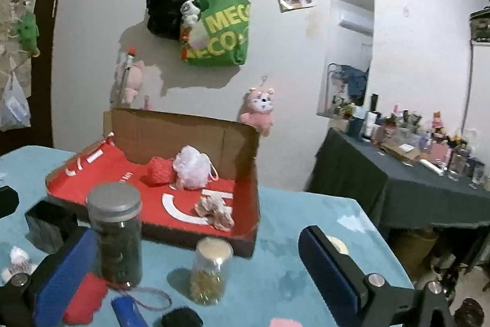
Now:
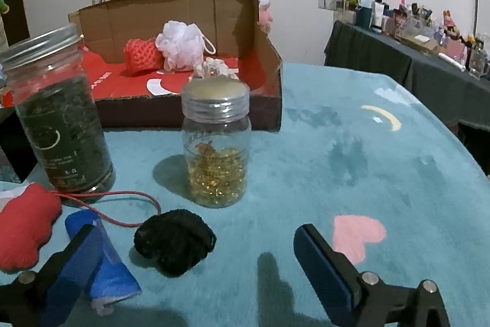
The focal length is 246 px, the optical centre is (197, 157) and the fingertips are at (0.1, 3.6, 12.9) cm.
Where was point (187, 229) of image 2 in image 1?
[190, 318]
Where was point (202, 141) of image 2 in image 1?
[201, 269]
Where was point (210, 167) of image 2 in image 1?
[204, 284]
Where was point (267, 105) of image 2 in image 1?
[246, 244]
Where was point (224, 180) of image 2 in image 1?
[211, 292]
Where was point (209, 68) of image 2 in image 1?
[211, 203]
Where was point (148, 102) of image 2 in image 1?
[169, 232]
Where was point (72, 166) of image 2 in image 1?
[123, 271]
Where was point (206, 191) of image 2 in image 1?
[200, 296]
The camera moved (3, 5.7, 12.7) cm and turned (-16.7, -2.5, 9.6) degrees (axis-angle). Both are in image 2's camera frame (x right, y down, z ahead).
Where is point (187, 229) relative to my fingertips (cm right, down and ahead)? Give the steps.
Match in image 1: (190, 318)
Lens distortion: too large to triangulate
Estimated depth ≈ 12.1 cm
Right of the camera ≈ -0.5 cm
Down from the camera ≈ 3.7 cm
Offset = (right, down, depth) − fingertips = (-0.5, 3.7, 12.1) − (0.1, 3.6, 12.9) = (-0.6, 0.1, -0.8) cm
Between the fingers? yes
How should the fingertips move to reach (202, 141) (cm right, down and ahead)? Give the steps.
Match in image 1: (201, 269)
Lens distortion: too large to triangulate
Estimated depth ≈ 14.1 cm
Right of the camera = (x − centre x) × depth / focal length = (202 − 197) × 14.1 / 246 = 0.3 cm
Down from the camera = (y − centre y) × depth / focal length = (141 − 157) × 14.1 / 246 = -0.9 cm
Offset = (right, down, depth) − fingertips = (0.3, -0.9, 14.1) − (0.1, 3.6, 12.9) = (0.2, -4.5, 1.2) cm
Between the fingers? no
